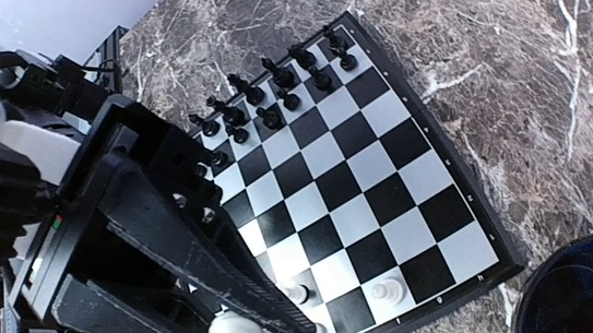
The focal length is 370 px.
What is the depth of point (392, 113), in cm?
28.4
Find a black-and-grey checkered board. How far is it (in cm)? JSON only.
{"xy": [351, 198], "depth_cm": 28.5}
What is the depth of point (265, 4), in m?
0.44
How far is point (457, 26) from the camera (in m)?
0.28
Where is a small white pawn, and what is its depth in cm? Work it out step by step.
Position in the image: (389, 290)
Edge pixels: (381, 302), (397, 279)
Span in the image = sqrt((397 - 381)^2 + (302 - 279)^2) = 28 px
True span: about 1.9 cm
Depth = focal length * true span / span in the image = 370 * 1.9 / 28 = 25.1 cm
